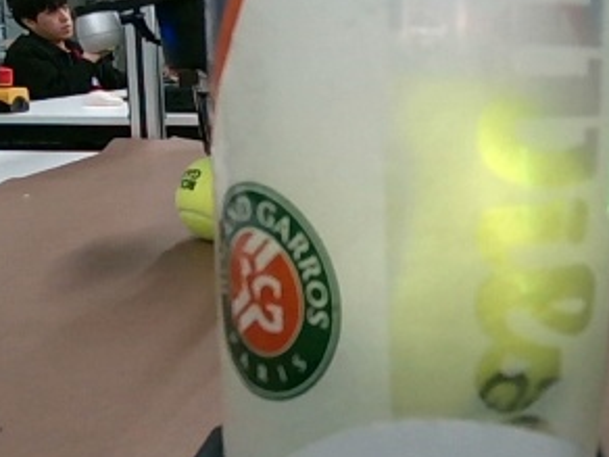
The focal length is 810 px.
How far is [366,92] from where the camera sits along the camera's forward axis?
89 mm

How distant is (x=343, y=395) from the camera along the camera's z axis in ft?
0.327

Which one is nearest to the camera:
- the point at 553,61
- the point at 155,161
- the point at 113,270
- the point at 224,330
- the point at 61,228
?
the point at 553,61

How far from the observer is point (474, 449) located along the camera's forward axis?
96 millimetres

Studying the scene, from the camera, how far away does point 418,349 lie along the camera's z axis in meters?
0.095

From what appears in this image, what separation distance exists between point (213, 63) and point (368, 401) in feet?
0.151

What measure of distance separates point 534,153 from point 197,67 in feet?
1.604

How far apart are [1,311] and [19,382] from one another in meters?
0.119

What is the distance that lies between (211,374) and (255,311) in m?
0.297

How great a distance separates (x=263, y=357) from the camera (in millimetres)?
106

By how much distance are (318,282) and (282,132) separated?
0.060 ft

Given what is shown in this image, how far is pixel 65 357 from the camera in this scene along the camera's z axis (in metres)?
0.428

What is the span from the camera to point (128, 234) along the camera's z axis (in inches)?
27.10

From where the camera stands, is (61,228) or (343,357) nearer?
(343,357)

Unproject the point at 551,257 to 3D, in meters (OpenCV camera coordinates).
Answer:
(0.029, 0.004, 0.092)

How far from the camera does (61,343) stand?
44.8 cm

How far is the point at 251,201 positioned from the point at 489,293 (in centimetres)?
3.1

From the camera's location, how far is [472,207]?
0.090 meters

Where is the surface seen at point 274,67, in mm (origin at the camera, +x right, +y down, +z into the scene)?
(-3, -18, 94)

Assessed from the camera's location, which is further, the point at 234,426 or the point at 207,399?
the point at 207,399

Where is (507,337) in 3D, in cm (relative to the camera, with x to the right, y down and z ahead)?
(2.4, 1.3, 9.3)

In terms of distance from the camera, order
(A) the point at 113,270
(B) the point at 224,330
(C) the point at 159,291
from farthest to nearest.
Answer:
(A) the point at 113,270, (C) the point at 159,291, (B) the point at 224,330
